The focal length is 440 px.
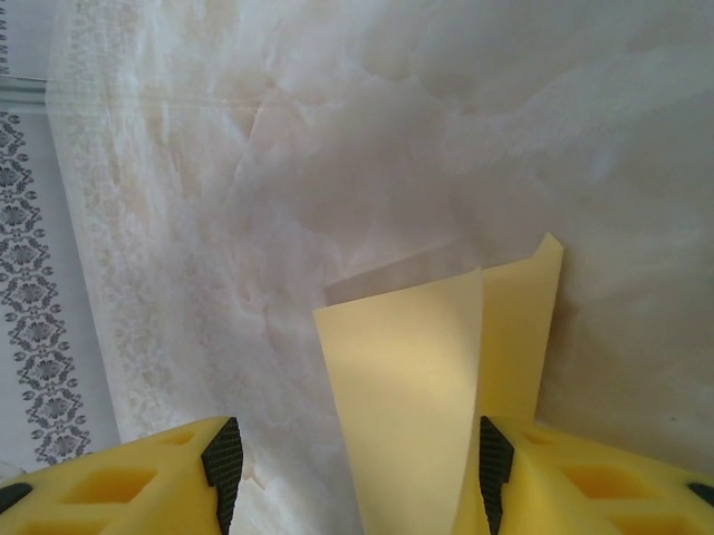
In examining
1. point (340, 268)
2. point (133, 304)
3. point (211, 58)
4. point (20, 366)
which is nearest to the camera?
point (340, 268)

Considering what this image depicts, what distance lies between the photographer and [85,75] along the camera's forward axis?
0.404 meters

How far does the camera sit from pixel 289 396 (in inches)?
7.73

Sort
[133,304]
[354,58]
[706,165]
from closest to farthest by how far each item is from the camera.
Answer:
[706,165], [354,58], [133,304]

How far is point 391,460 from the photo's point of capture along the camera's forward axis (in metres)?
0.143

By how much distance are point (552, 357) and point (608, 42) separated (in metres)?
0.062

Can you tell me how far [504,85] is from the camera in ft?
0.303

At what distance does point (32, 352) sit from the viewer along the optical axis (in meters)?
0.646

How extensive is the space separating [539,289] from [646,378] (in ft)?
0.083

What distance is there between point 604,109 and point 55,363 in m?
0.787

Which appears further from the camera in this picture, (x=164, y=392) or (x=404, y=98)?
(x=164, y=392)

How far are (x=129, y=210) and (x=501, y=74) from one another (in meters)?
0.347

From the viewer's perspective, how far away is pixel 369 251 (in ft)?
0.447

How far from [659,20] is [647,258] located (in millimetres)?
39

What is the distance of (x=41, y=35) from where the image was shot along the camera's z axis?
0.543 meters

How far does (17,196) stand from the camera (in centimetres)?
65.7

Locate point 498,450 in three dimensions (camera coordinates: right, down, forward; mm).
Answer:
(26, 33, 81)

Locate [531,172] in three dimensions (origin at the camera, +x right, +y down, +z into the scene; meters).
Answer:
(0.037, -0.021, 0.092)

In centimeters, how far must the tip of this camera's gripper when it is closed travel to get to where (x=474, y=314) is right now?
3.9

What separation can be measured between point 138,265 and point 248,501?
0.216 metres

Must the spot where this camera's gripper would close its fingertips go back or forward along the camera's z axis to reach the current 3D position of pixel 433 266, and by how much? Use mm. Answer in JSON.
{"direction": "forward", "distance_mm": 24}

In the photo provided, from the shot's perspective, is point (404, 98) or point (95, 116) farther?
point (95, 116)

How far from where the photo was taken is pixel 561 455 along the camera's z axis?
0.072m

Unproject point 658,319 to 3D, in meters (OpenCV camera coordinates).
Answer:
(0.054, 0.008, 0.078)

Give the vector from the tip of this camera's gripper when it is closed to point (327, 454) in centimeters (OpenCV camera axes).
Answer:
(-1.3, 3.9, 8.6)

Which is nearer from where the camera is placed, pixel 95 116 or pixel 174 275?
pixel 174 275

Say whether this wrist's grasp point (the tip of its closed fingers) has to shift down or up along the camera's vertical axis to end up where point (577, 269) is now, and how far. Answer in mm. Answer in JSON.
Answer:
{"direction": "up", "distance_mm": 36}
